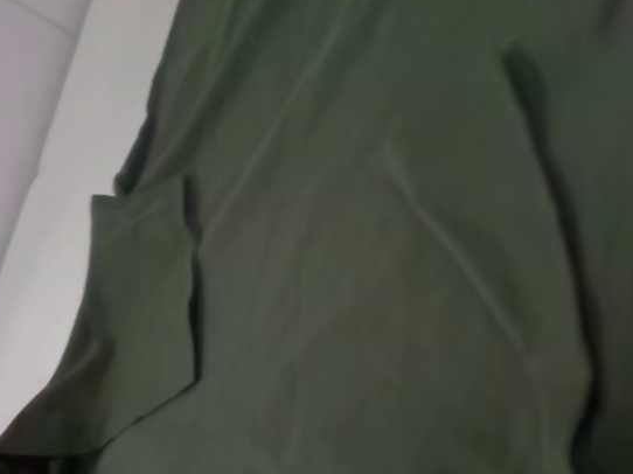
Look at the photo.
The picture puts pixel (2, 143) at a depth of 38.0 in.
The picture puts pixel (472, 124) at a depth of 12.2 in.
The picture puts pixel (99, 41) at a depth of 36.8 in.
The picture puts pixel (138, 453) at a depth of 17.3 in.
The picture puts pixel (533, 242) at a depth of 10.2 in.
The picture puts pixel (442, 25) at a depth of 14.0 in.
The depth at pixel (43, 46) is 40.4 in.
